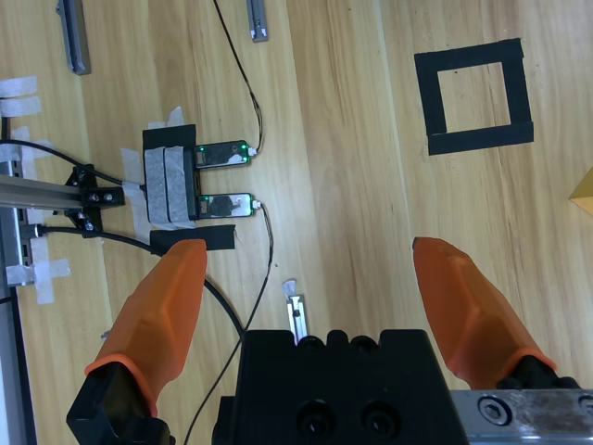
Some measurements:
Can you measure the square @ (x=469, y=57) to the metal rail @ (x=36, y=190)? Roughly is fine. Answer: 41 centimetres
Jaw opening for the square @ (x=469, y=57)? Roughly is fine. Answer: 10 centimetres
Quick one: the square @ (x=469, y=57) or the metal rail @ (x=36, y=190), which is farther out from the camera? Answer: the square
